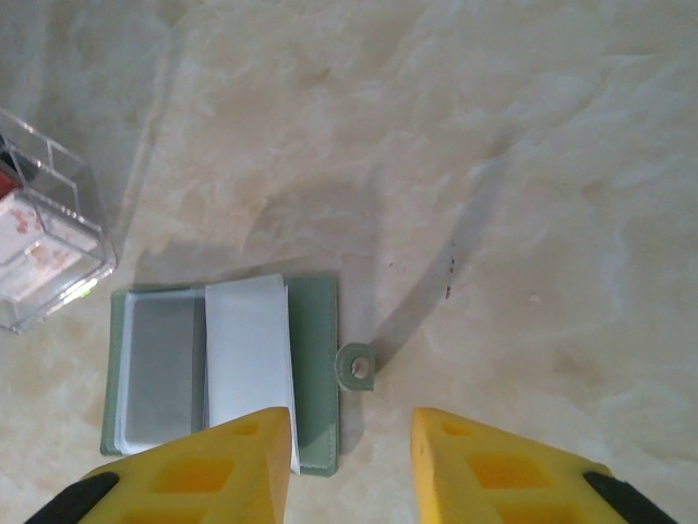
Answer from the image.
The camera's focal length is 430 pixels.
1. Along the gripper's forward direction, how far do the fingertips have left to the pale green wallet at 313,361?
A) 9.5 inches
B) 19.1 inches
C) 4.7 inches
C) 4.7 inches
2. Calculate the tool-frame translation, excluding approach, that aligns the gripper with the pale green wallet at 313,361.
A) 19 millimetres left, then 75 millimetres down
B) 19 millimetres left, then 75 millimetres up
A) 19 millimetres left, then 75 millimetres down
